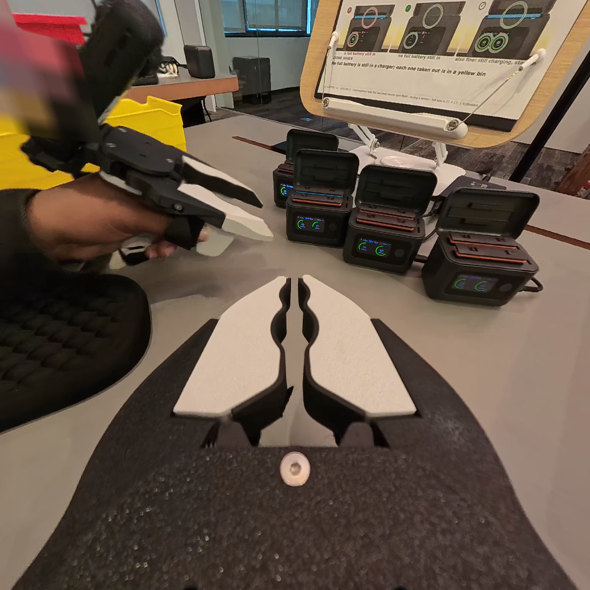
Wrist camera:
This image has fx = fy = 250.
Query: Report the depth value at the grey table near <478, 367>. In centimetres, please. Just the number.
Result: 20.0
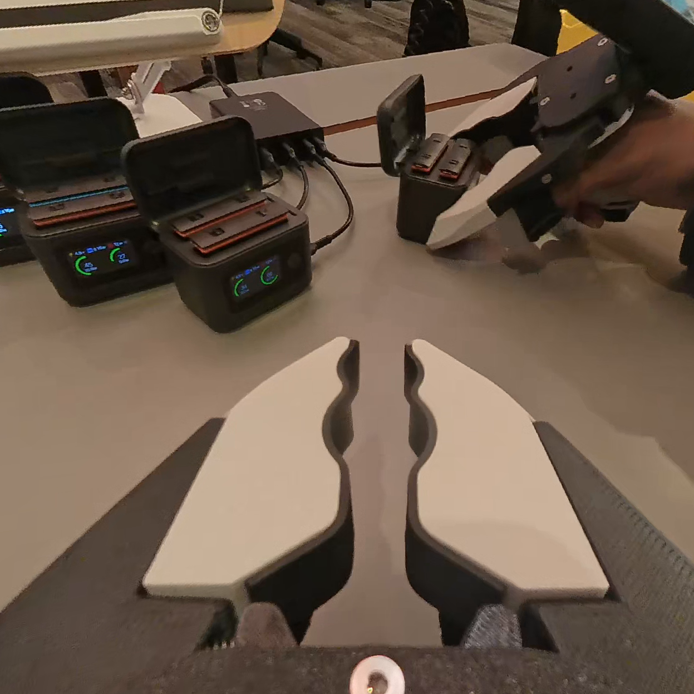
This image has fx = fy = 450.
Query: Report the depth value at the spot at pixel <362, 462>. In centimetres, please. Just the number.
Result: 21.3
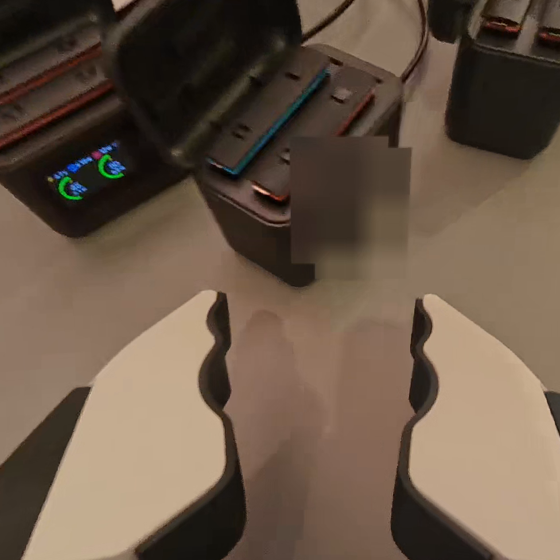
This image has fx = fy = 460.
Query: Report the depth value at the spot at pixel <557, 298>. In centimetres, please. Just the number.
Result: 17.3
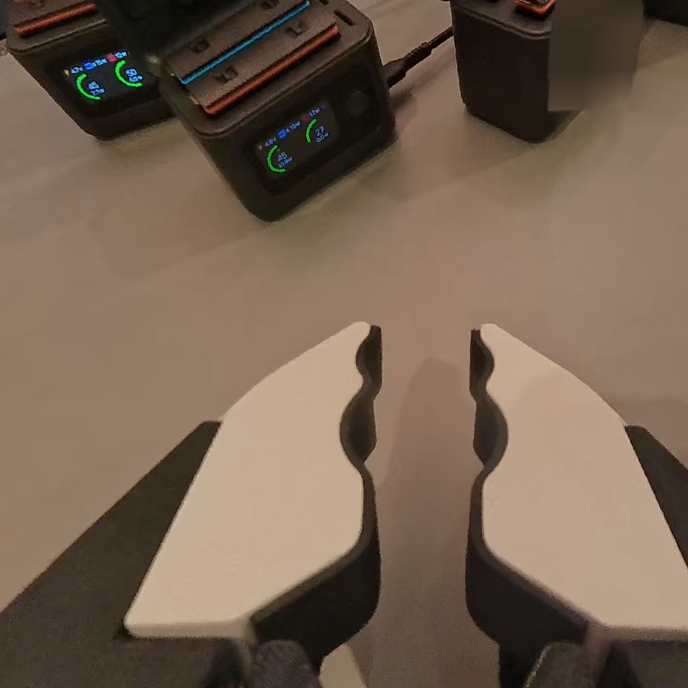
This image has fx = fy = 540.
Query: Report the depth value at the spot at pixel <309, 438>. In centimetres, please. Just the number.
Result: 9.1
